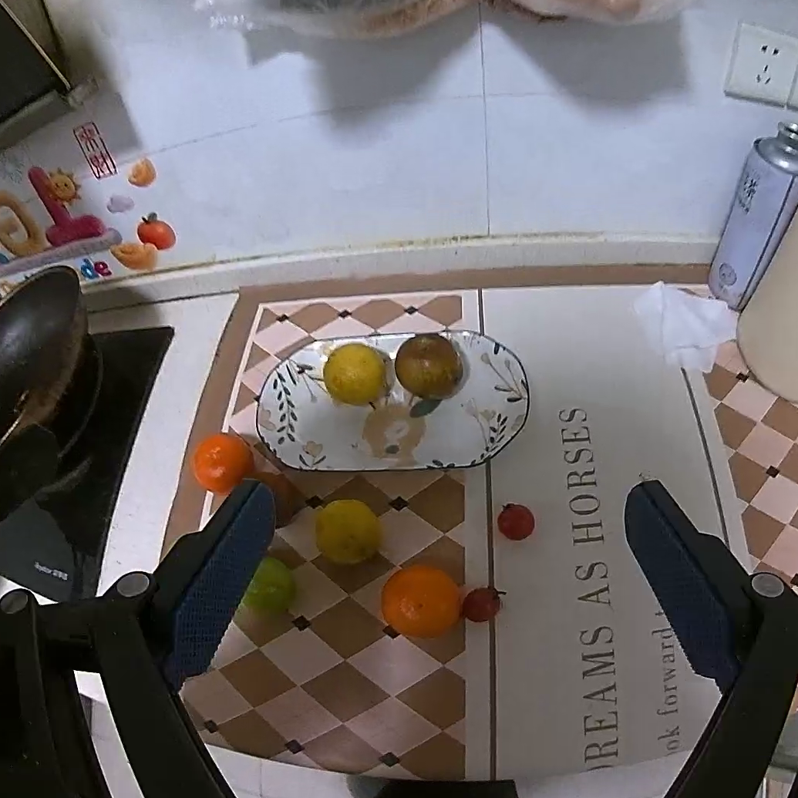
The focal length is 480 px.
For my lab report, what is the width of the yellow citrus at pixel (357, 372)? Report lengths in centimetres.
6.5 centimetres
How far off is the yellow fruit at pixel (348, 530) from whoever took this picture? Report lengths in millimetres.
359 millimetres
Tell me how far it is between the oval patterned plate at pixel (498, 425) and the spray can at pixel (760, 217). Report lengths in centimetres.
36.7 centimetres
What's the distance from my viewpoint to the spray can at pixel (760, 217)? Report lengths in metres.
0.424 metres
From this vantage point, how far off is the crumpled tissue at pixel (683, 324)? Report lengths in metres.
0.504 metres
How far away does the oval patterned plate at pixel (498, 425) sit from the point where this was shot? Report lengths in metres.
0.448 metres
